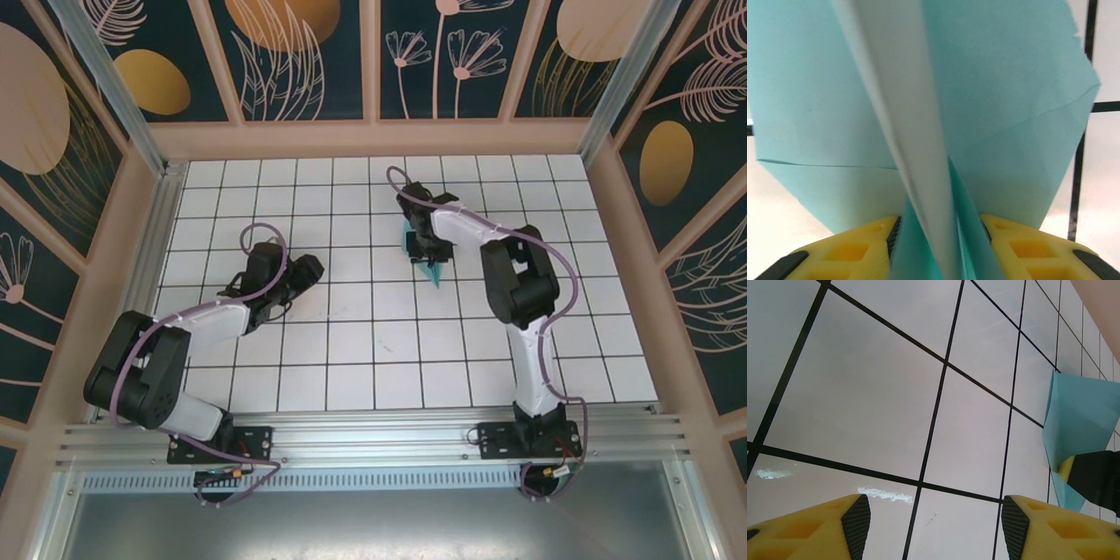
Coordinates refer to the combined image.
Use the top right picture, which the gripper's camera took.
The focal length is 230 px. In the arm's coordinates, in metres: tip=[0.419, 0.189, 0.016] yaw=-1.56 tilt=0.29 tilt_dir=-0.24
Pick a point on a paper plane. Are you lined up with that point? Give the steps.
Paper plane: at (1009, 88)
Spot straight below the gripper: (938, 227)
Error right in the image ≈ 0.027 m
Error up in the image ≈ 0.055 m
Image right, in the arm's axes = (cos(yaw), sin(yaw)) = (cos(-1.56), sin(-1.56)) = (0.011, -1.000)
Image up, in the arm's axes = (-sin(yaw), cos(yaw)) = (1.000, 0.011)
Move = error right * image right + error up * image up = 0.027 * (0.011, -1.000) + 0.055 * (1.000, 0.011) = (0.055, -0.026) m
Goal = tip + move = (0.419, 0.189) + (0.055, -0.026) = (0.474, 0.163) m
Length of the move = sqrt(0.055^2 + (-0.026)^2) = 0.061 m
Lined up (within 0.02 m)? 0.061 >= 0.02, so no
